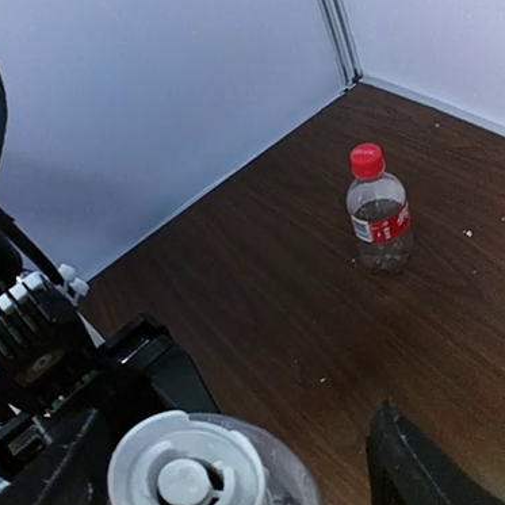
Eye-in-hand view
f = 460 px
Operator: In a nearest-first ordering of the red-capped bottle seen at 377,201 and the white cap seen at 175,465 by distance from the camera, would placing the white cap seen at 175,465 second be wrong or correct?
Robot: wrong
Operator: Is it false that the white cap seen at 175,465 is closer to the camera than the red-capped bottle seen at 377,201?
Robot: no
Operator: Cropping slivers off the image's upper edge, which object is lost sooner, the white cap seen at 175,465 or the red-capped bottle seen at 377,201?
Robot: the red-capped bottle
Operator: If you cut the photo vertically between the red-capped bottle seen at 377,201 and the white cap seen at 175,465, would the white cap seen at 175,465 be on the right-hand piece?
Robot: no
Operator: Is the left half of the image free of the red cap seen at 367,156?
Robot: yes
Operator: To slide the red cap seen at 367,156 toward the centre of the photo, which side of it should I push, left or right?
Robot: right
